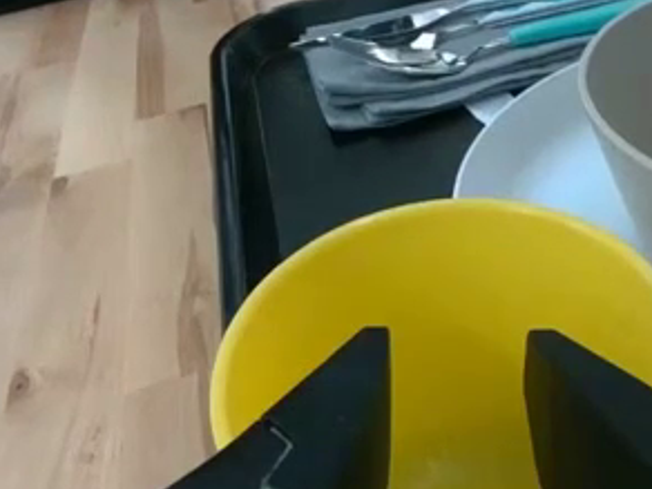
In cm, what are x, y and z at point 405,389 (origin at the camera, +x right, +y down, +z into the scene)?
(2.2, 3.9, 19.6)

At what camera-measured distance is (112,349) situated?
0.952ft

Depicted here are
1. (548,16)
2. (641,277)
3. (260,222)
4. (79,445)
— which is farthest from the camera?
(548,16)

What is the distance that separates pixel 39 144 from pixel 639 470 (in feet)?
1.42

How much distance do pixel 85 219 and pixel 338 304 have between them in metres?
0.23

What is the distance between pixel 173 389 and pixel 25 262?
12.5cm

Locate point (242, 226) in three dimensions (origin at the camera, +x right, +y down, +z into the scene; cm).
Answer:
(-3.5, -0.8, 31.3)

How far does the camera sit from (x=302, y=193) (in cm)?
34.3

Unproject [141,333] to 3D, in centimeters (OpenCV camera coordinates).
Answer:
(-7.2, 3.5, 29.3)

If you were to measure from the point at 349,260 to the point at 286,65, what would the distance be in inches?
11.83

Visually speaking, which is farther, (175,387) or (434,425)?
(175,387)

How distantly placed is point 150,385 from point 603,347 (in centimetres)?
17.0

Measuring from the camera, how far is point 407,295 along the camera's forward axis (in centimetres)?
18.1

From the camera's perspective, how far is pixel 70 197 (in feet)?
1.26

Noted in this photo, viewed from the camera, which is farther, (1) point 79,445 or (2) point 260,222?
(2) point 260,222

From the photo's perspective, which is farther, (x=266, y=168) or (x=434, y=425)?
(x=266, y=168)

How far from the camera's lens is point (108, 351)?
290mm

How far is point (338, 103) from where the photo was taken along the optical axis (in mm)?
389

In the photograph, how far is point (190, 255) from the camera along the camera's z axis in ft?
1.07

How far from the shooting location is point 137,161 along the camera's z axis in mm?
401

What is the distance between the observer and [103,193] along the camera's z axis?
0.38 meters

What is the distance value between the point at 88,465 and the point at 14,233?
0.536 feet

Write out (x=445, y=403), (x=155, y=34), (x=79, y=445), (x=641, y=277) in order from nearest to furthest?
(x=641, y=277) → (x=445, y=403) → (x=79, y=445) → (x=155, y=34)
